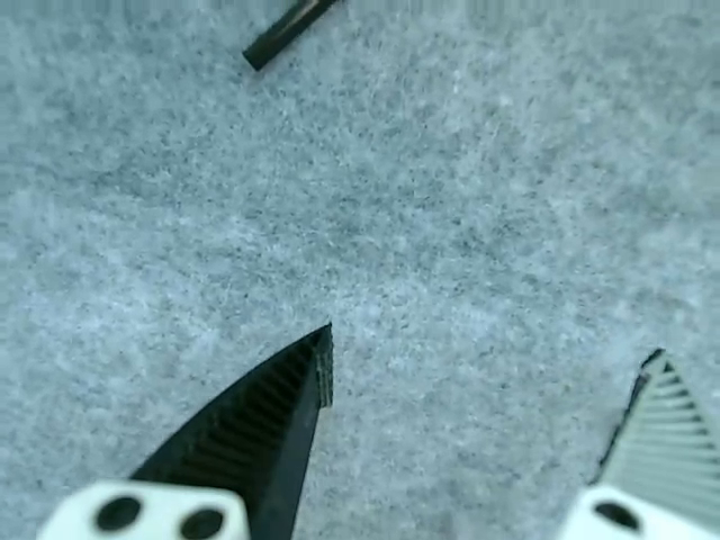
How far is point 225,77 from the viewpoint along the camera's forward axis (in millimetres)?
116

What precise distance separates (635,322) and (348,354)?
7.4 centimetres

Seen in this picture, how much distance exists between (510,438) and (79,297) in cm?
12.0

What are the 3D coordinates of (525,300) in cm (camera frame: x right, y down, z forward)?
(4.2, 0.8, 13.0)

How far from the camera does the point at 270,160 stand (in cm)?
12.1

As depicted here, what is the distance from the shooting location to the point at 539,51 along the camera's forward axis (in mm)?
113

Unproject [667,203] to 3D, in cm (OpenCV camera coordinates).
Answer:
(7.4, -1.6, 12.2)

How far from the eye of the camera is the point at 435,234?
0.125 meters

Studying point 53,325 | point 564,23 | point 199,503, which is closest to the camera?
point 199,503

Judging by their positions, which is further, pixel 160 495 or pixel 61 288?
pixel 61 288

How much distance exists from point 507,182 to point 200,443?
87 mm

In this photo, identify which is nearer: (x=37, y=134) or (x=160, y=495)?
(x=160, y=495)

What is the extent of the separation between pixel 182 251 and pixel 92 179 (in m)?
0.027

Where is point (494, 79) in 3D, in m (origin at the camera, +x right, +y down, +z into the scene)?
(0.030, -0.043, 0.115)

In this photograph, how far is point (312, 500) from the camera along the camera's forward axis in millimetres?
149

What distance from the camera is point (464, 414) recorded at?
0.139 m

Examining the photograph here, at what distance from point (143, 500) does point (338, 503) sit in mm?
90

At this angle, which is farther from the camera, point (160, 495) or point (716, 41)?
point (716, 41)

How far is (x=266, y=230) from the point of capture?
0.412 ft

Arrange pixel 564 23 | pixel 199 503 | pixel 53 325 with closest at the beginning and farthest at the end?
1. pixel 199 503
2. pixel 564 23
3. pixel 53 325

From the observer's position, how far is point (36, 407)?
0.461 ft

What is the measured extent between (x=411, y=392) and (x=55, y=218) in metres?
0.100

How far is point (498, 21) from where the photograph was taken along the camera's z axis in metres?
0.111
